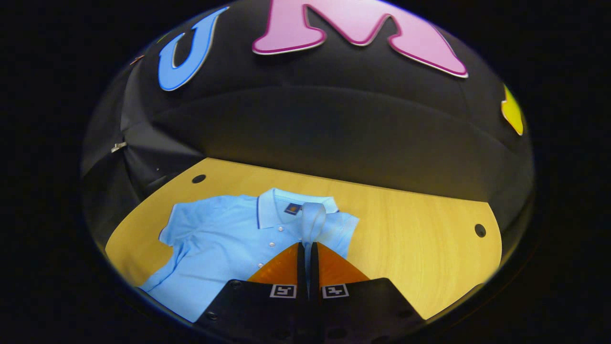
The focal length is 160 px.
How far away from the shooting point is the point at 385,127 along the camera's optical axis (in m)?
0.24

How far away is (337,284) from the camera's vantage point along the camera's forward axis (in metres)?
0.07

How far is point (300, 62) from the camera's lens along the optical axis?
0.19 m

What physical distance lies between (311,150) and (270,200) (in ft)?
0.50

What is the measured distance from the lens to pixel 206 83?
24.8 centimetres

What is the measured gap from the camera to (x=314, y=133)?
29.8 centimetres

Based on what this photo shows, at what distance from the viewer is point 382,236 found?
21.6 cm

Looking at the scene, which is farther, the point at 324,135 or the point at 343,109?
the point at 324,135

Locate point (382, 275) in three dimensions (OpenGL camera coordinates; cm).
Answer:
(10.7, -15.8, -15.1)

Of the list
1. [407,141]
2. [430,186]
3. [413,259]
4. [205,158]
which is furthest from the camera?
[205,158]

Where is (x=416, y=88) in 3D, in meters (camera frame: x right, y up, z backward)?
(0.178, 0.162, -0.157)

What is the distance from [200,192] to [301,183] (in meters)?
0.28

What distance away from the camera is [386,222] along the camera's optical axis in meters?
0.24

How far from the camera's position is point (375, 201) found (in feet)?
0.97

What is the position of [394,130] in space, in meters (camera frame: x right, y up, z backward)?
(0.162, 0.094, -0.234)

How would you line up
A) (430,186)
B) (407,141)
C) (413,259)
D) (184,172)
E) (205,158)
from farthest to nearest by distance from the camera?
(205,158)
(184,172)
(430,186)
(407,141)
(413,259)

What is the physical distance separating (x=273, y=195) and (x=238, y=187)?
112 millimetres

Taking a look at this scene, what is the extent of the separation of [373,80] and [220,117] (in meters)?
0.37

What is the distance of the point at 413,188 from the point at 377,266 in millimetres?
244

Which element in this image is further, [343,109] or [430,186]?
[430,186]

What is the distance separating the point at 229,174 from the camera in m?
0.42

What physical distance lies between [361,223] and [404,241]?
0.09 meters

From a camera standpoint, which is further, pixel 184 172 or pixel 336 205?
pixel 184 172
